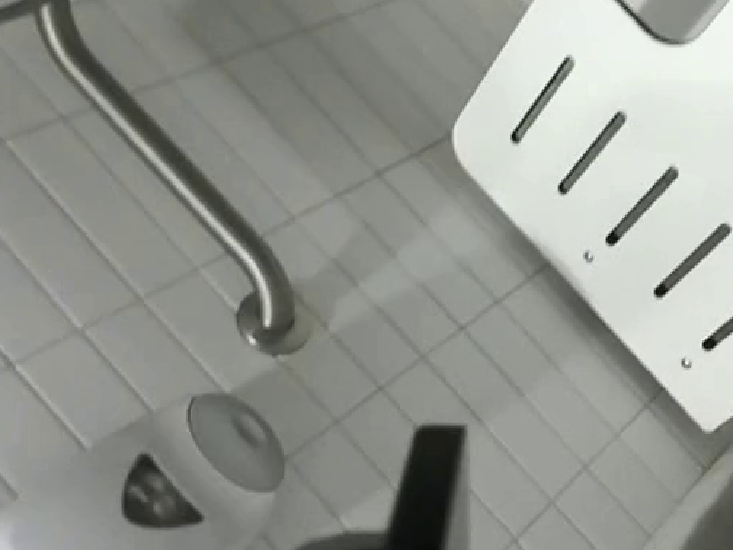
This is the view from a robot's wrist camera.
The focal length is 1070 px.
Is the camera closer to the spot at (549, 111) than to the spot at (130, 376)? True or false? False.
Give me the depth of the spot at (409, 218). ~1.39 meters.
Could you estimate how far the spot at (685, 405) is from the camera? ~1.35 meters.
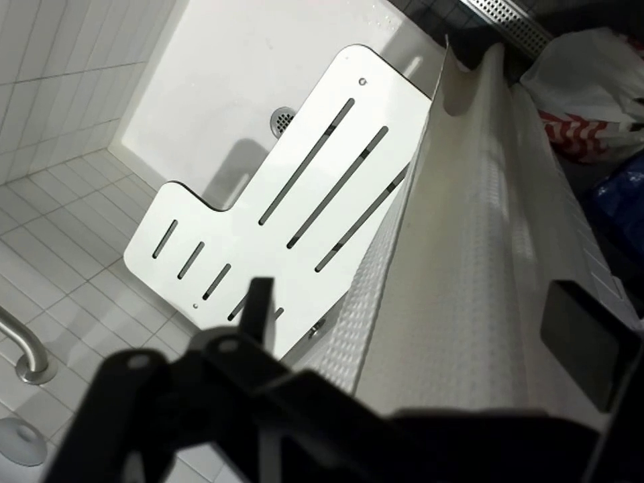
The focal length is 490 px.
Is the camera closer to the spot at (322, 78) than to the spot at (619, 186)? True or false? True.
Give me the depth of the spot at (230, 36). ~1.54 meters.
Could you estimate how far the spot at (406, 210) is from the camera? ~0.39 meters.
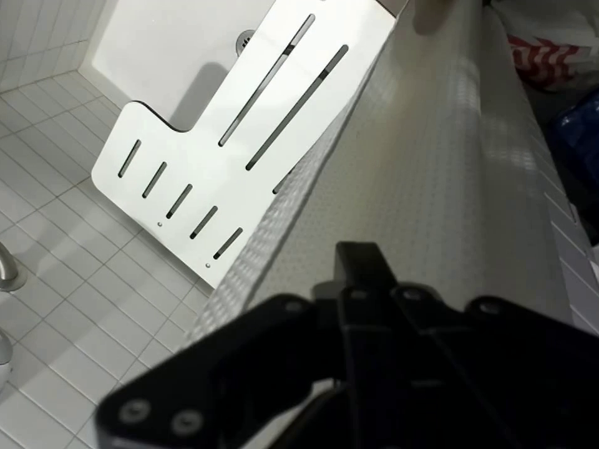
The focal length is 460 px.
Is the camera closer to the spot at (286, 411) than to the spot at (77, 108)? True or false? True.
Give me the depth of the spot at (598, 147). ~1.20 meters.
Could you estimate how far the spot at (122, 164) is from the camera? ~1.25 meters.
